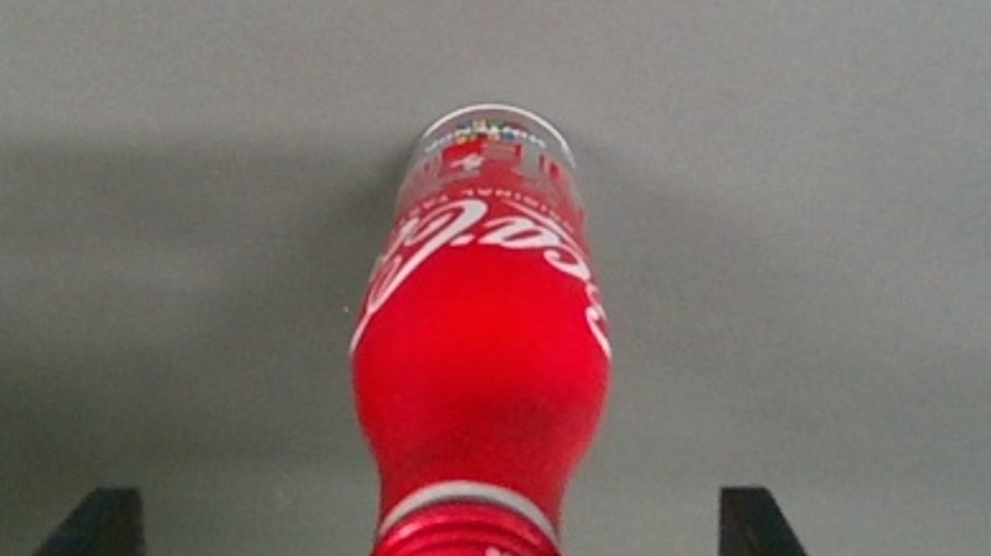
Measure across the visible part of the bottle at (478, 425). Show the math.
True size ≈ 4.0 cm
Edges: (362, 425), (595, 425)
Size in pixels = 595 − 362 = 233 px
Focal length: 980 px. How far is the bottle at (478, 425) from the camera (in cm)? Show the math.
Distance from the camera = focal length × true size / size in pixels = 980 × 4.0 / 233 = 16.8 cm
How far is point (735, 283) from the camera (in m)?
0.309
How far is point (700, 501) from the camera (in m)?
0.335
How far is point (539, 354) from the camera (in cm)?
17.1
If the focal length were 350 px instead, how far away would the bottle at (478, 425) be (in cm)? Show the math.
Distance from the camera = focal length × true size / size in pixels = 350 × 4.0 / 233 = 6.0 cm
